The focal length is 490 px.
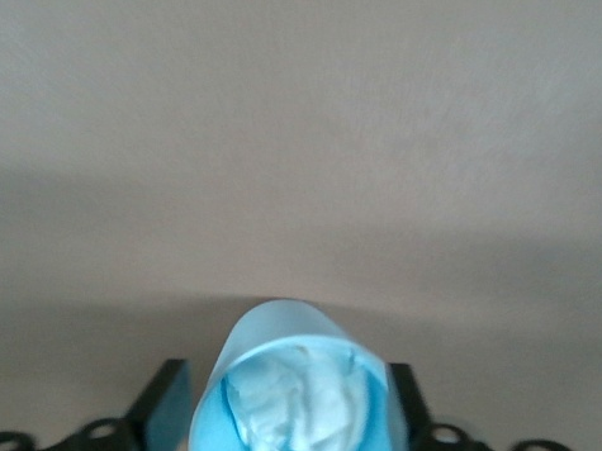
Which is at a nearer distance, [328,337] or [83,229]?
[328,337]

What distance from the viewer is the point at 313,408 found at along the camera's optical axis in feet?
0.614

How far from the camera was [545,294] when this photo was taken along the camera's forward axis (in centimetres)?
25.7

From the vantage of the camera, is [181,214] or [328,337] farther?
[181,214]

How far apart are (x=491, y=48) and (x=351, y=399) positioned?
179mm

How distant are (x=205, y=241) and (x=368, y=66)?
116mm

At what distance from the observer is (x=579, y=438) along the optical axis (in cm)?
27.1

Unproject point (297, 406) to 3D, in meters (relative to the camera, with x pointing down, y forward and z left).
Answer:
(0.068, 0.187, 0.001)

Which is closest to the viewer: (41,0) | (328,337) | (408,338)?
(328,337)

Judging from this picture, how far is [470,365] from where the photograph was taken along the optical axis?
259mm

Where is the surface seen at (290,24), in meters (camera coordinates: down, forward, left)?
(-0.095, 0.230, 0.005)

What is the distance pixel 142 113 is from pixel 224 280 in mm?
88

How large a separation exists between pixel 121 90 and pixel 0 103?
5.3 centimetres

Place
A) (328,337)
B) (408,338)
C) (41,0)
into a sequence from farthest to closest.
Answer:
(408,338)
(41,0)
(328,337)

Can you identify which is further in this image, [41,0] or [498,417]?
[498,417]

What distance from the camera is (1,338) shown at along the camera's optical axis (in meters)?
0.238

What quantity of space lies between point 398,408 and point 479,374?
0.141m

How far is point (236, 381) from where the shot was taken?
0.193m

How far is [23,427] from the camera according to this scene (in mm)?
242

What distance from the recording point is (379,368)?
18.0cm

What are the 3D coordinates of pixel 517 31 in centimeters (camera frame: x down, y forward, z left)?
(-9.7, 23.7, -10.8)

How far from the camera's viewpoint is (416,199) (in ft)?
0.809

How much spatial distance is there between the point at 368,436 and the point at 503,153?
151mm
